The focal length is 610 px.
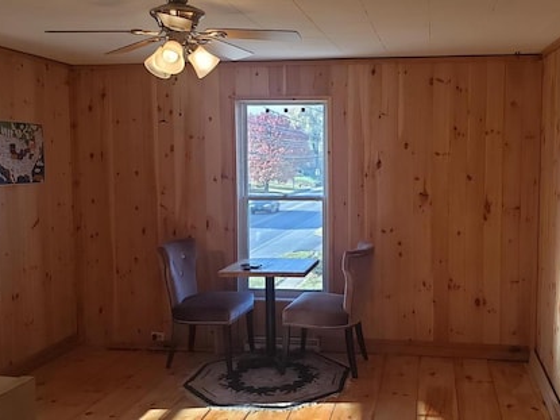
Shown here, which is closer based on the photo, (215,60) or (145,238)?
(215,60)

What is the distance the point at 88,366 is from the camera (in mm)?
4718

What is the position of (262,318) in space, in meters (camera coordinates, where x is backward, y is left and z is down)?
(-4.90, 0.14, 0.86)

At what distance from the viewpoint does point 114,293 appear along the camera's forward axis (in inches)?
203

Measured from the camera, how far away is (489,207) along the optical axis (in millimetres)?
4453

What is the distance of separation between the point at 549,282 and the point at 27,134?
3777mm

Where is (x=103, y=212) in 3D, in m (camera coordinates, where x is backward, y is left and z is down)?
(-5.09, 1.42, 0.02)

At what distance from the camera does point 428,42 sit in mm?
3877

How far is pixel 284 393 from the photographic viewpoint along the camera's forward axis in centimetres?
398

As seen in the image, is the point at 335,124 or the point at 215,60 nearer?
the point at 215,60

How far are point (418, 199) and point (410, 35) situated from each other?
4.44 ft

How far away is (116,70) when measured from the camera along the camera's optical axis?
4943 mm

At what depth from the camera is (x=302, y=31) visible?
11.7 ft

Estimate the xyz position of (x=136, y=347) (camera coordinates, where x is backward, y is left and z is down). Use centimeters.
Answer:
(-511, 116, 112)

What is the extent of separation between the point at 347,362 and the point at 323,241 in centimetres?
95

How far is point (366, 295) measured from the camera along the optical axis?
4654mm

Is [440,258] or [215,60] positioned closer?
[215,60]

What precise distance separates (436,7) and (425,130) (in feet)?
5.44

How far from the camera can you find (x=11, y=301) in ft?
14.5

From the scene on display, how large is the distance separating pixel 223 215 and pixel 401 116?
1.59 meters

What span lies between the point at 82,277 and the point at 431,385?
9.62 ft
